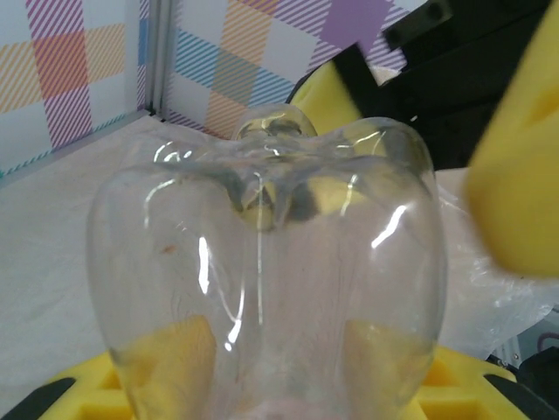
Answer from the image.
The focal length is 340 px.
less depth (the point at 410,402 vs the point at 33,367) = The point at 410,402.
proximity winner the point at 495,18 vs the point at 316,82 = The point at 495,18.
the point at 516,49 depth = 0.10 m.
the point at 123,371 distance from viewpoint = 0.06 m.
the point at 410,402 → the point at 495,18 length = 0.11 m.
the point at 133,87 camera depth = 0.69 m.
